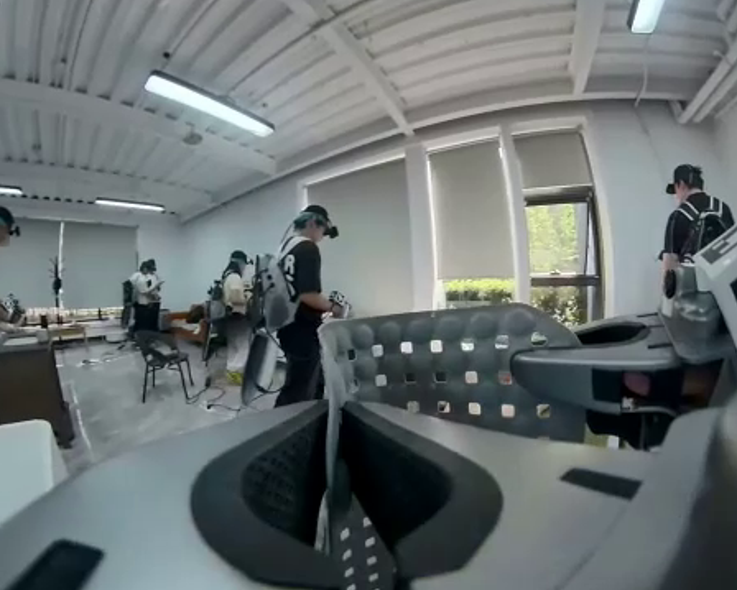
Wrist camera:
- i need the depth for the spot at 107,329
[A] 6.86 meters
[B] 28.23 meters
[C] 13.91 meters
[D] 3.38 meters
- [D] 3.38 meters
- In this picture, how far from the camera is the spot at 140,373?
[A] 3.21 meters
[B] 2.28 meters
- [B] 2.28 meters
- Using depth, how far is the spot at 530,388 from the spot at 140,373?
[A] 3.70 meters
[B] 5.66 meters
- [A] 3.70 meters
